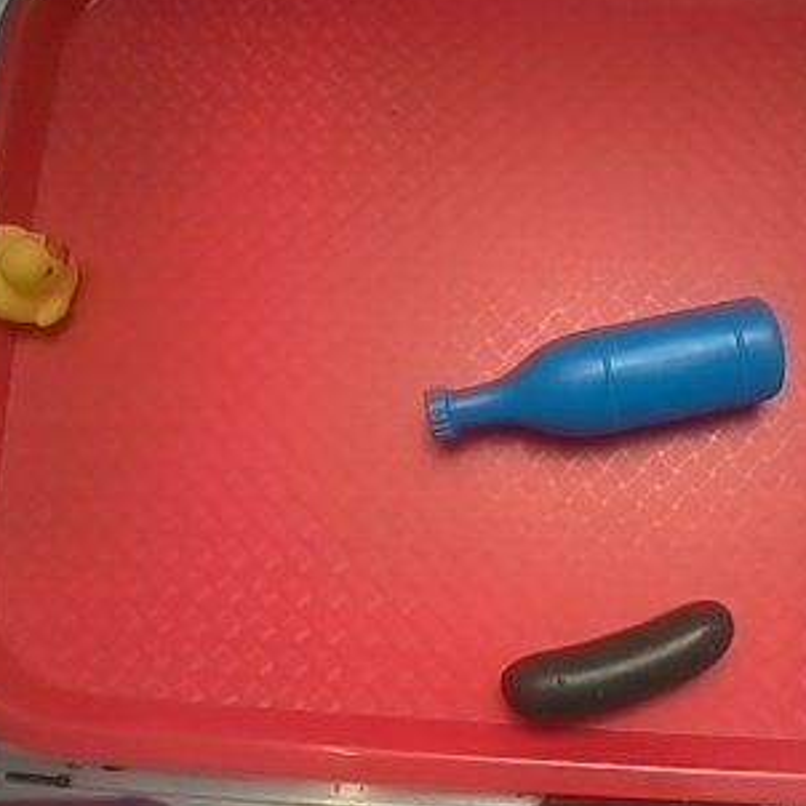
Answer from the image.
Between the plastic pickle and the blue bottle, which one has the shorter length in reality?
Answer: The plastic pickle.
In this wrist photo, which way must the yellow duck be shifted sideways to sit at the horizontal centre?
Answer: Right.
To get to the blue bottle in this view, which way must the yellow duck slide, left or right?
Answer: Right.
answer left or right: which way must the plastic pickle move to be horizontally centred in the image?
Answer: Left.
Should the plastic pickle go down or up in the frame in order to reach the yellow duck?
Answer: Up.
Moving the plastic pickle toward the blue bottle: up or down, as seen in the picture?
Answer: Up.
